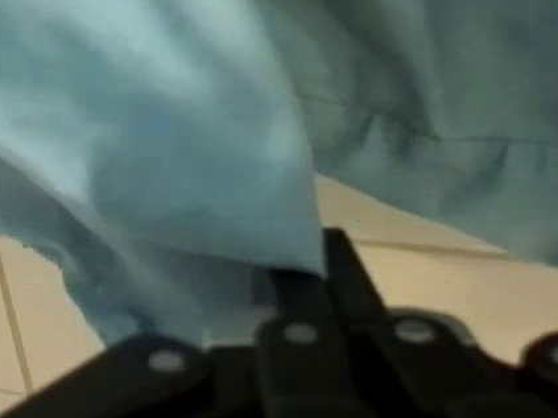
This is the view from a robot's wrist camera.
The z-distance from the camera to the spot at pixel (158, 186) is sixteen centimetres.
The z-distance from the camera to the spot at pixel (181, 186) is sixteen centimetres.
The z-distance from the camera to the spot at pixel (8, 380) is forty-one centimetres.
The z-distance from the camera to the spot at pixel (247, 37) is fifteen centimetres.
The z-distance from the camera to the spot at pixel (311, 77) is twenty-five centimetres.
